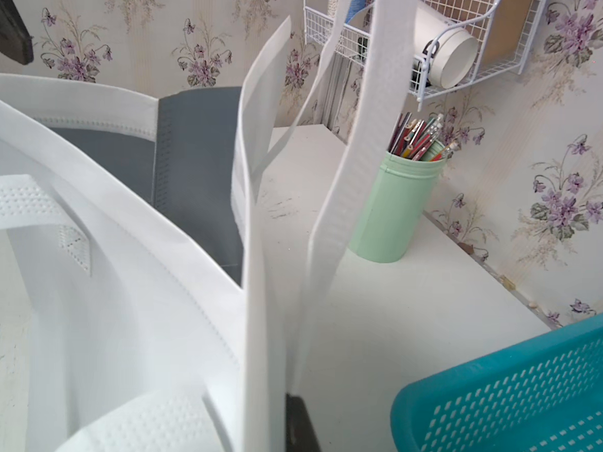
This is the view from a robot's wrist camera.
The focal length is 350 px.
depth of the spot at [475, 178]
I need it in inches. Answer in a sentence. Measured from the camera, the spot at [475, 178] is 23.7 in away.
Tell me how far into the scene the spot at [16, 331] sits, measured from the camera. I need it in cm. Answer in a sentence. From where the picture was taken, the spot at [16, 331] is about 33.0 cm away.
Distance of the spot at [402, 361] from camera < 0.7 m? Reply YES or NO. YES.
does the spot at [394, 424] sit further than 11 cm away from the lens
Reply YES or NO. YES.
